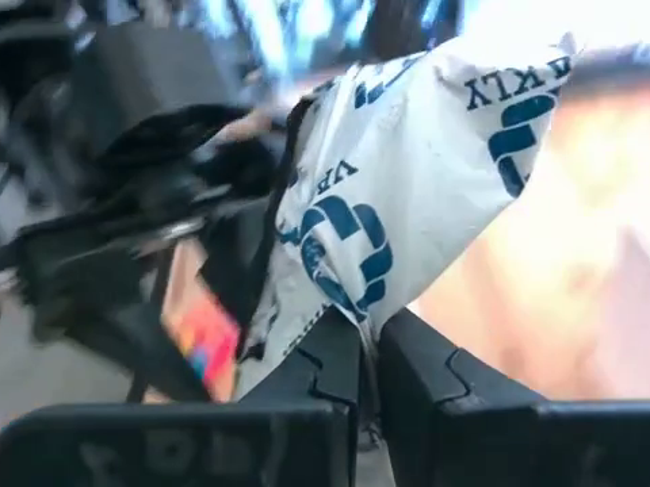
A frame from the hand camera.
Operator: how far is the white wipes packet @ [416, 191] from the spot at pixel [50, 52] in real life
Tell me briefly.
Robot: roughly 162 mm
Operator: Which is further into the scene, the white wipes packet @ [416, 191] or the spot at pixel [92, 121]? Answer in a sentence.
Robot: I'd go with the spot at pixel [92, 121].
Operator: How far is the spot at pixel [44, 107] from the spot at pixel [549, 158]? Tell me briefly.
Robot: Close to 533 mm.
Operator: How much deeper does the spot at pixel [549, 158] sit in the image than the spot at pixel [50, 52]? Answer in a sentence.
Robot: Depth difference is 363 mm.
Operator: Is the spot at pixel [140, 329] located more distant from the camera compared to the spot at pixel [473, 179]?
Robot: Yes
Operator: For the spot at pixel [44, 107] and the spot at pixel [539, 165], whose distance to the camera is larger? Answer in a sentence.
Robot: The more distant is the spot at pixel [539, 165].
